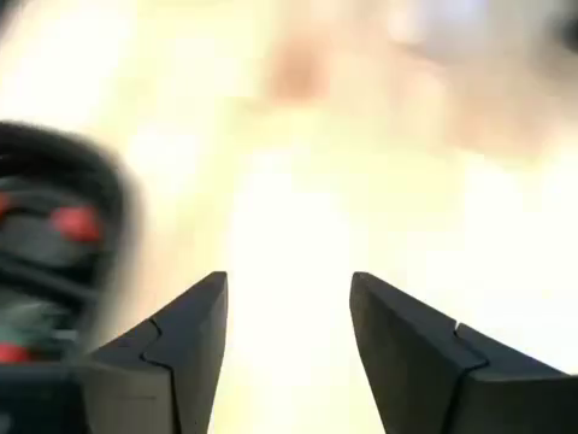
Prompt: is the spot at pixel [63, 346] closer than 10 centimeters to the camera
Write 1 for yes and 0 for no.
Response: 0

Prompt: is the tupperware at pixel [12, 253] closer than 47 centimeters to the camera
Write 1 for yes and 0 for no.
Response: 1

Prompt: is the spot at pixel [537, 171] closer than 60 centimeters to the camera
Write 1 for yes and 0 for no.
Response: 1

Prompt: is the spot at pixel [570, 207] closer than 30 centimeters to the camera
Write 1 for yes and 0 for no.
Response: 0

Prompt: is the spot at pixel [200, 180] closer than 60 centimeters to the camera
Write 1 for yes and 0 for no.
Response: 1

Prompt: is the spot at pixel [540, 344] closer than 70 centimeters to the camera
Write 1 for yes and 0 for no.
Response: 1

